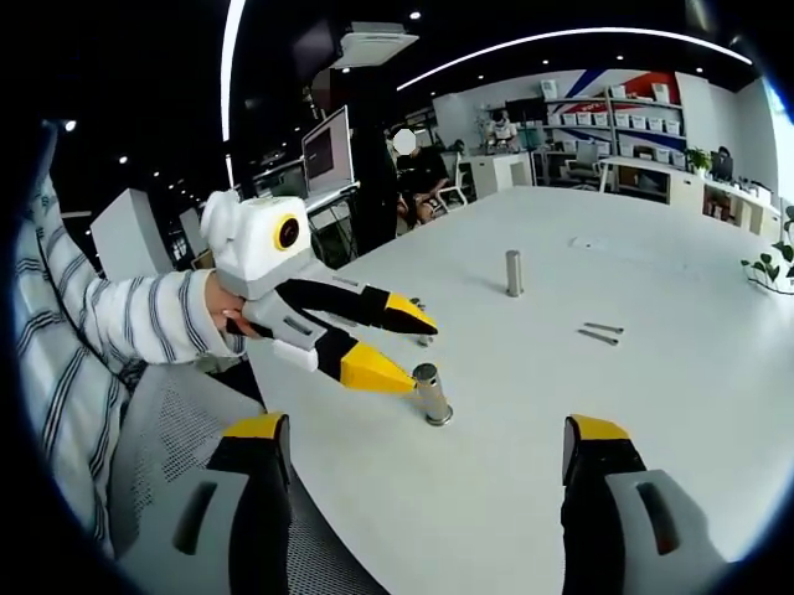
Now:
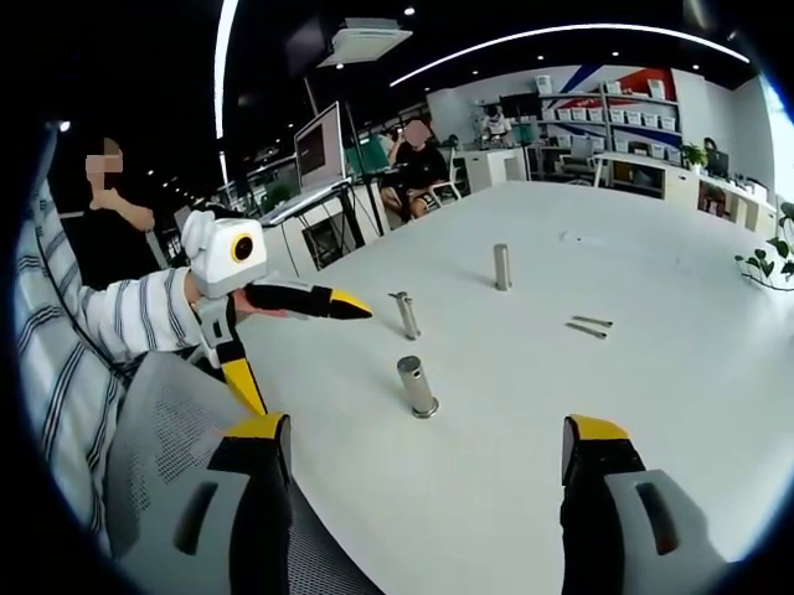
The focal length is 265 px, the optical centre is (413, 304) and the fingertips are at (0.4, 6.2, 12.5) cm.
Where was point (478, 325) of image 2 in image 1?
[490, 332]
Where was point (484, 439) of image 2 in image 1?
[497, 446]
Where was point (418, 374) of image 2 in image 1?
[434, 382]
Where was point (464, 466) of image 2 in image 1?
[477, 473]
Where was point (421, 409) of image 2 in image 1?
[435, 417]
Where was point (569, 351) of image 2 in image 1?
[579, 359]
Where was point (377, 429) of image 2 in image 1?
[390, 437]
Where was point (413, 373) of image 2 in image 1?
[430, 381]
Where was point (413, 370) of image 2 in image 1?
[430, 377]
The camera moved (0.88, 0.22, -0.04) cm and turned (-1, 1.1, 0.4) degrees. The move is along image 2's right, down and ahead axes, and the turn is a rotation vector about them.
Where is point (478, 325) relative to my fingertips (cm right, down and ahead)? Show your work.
Match in image 1: (490, 332)
Lens distortion: small
Without the rotation = (490, 332) rotated by (1, -1.1, -0.4) degrees = (485, 327)
Disparity in x = 485 - 478 = 7 px, too small to triangulate
Estimated depth ≈ 31.7 cm
Right of the camera = (x - centre x) · depth / focal length = (478 - 413) · 31.7 / 265 = 7.8 cm
Down from the camera = (y - centre y) · depth / focal length = (325 - 304) · 31.7 / 265 = 2.5 cm
From the fingertips = (right, down, depth) - fingertips = (7.8, 2.5, 31.7) - (0.4, 6.2, 12.5) = (7.4, -3.7, 19.2) cm
Would closing now pinch that exact spot? no
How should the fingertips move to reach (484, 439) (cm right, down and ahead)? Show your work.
Match in image 1: (497, 446)
Lens distortion: too large to triangulate
Estimated depth ≈ 19.5 cm
Right of the camera ≈ 5.9 cm
Down from the camera ≈ 11.2 cm
From the fingertips = (right, down, depth) - fingertips = (5.9, 11.2, 19.5) - (0.4, 6.2, 12.5) = (5.5, 5.0, 7.0) cm
Would closing now pinch that exact spot? no
